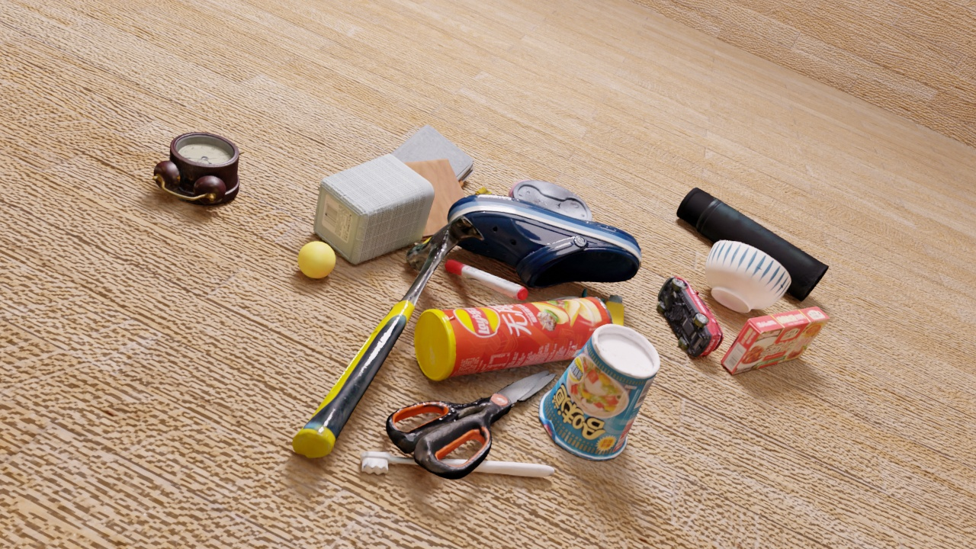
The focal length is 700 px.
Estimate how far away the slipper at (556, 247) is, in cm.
87.4
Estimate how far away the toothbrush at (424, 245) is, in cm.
90.3
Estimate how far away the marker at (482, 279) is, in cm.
80.2
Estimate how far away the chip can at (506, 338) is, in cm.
74.5
